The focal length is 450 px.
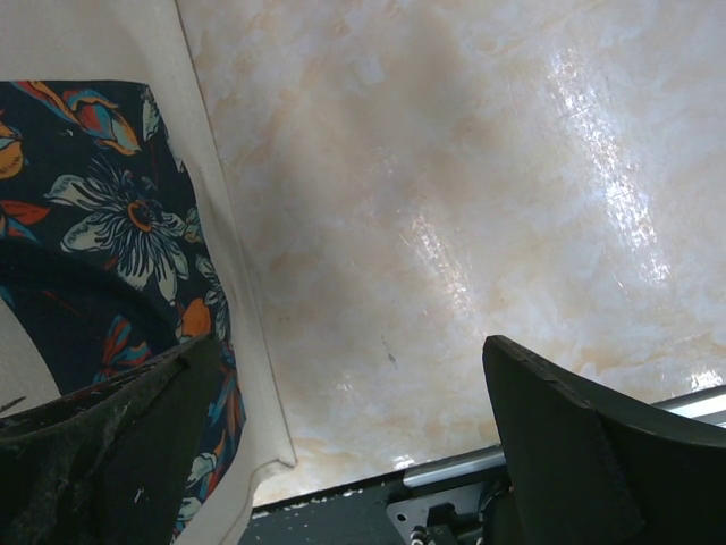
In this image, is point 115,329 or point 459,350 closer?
point 115,329

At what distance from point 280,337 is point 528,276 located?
0.168m

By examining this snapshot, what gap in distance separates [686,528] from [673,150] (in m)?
0.205

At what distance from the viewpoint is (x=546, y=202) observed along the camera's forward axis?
234 mm

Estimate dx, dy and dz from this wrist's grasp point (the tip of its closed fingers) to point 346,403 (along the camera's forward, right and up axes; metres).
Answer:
(0.168, -0.008, -0.071)

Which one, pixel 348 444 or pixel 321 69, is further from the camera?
pixel 348 444

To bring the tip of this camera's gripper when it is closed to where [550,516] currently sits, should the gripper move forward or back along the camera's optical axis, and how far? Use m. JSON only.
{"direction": "back", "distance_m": 0.050}

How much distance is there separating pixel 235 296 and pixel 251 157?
0.303ft

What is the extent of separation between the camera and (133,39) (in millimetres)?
238

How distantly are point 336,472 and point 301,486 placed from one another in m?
0.038

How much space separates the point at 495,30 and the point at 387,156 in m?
0.080

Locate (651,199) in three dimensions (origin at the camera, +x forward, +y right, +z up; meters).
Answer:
(0.221, 0.145, 0.039)

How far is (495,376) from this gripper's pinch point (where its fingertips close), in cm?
4.7

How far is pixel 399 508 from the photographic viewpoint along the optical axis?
332 millimetres

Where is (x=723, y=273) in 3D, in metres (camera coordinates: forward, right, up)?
(0.224, 0.184, 0.002)

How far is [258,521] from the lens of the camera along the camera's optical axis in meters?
0.386

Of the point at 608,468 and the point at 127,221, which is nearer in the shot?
the point at 608,468

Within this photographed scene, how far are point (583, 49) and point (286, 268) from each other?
202 millimetres

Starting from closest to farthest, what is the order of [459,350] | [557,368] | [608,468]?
[608,468], [557,368], [459,350]

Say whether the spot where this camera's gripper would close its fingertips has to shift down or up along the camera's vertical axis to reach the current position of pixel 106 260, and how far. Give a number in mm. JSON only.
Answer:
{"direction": "up", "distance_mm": 27}

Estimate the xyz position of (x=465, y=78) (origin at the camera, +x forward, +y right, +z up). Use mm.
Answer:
(224, 52, 100)

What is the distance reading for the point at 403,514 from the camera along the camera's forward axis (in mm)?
334

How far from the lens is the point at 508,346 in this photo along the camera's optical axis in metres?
0.129

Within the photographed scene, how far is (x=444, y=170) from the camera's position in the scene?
24.3 cm

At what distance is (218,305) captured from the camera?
0.271 meters

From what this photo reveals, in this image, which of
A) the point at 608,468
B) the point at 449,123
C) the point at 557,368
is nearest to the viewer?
the point at 608,468

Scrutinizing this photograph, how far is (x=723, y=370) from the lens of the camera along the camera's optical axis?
9.47 inches
